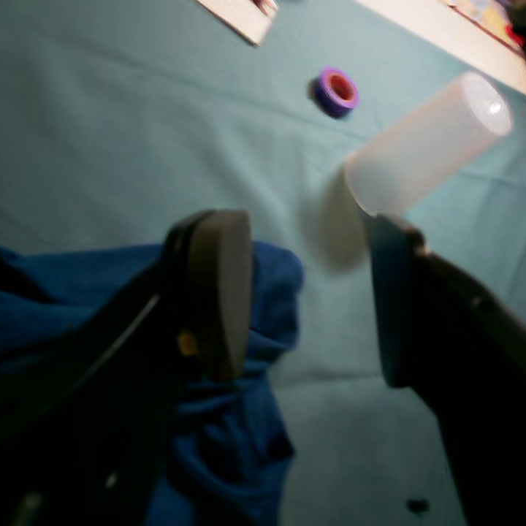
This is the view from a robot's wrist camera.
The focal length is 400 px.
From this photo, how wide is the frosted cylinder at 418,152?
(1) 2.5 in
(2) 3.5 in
(1)
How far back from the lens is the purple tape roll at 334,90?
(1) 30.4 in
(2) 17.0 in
(2)
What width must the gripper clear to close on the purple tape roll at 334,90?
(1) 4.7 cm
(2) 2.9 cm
(1)
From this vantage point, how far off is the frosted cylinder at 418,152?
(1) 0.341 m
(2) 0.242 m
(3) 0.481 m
(1)
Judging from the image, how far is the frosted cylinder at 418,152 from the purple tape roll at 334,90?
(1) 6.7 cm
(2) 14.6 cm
(2)
